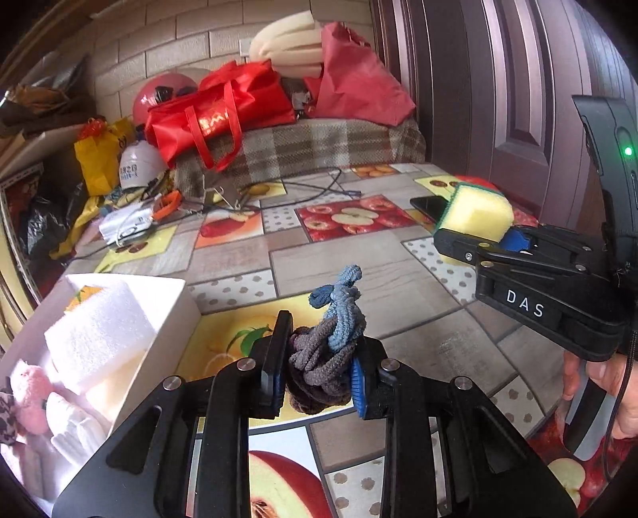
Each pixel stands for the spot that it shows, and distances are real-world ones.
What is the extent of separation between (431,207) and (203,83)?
70.3 cm

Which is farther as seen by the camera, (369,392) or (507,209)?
(507,209)

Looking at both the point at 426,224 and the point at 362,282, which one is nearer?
the point at 362,282

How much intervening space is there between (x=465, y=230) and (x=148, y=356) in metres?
0.222

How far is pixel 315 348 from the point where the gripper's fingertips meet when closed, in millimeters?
40

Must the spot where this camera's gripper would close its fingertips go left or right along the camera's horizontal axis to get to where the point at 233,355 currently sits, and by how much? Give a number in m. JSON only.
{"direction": "left", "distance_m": 0.064}

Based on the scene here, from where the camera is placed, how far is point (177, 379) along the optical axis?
2.64 inches

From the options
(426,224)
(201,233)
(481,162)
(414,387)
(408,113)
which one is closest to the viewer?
(414,387)

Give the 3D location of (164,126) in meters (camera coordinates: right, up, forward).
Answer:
(-0.404, 0.364, 0.493)

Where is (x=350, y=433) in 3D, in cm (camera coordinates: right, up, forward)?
(2.1, -10.4, 12.2)

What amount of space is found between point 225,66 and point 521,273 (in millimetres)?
794

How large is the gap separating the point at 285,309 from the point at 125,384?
0.152m

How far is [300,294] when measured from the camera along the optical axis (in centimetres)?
23.2

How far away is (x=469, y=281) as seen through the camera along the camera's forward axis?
22.6 cm

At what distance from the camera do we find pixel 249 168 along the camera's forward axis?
24.28 inches

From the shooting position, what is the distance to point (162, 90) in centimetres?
50.5

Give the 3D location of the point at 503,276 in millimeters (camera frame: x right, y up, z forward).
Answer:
(85, -7, 87)

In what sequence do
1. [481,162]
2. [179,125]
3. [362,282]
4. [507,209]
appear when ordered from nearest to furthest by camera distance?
1. [507,209]
2. [362,282]
3. [179,125]
4. [481,162]

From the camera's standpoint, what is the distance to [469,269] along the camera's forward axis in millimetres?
242

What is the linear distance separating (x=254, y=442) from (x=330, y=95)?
72.6cm

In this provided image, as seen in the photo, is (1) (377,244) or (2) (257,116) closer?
(1) (377,244)

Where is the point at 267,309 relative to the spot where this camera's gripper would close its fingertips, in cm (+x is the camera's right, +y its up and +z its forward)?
(-4.3, -0.8, 8.7)

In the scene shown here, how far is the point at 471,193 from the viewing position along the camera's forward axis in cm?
12.6

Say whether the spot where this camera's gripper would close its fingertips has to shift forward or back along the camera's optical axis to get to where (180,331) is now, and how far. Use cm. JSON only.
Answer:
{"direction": "forward", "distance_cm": 4.2}

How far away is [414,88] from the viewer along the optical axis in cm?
62.6

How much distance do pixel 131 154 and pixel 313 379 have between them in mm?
887

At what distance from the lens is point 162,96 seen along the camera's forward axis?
512 mm
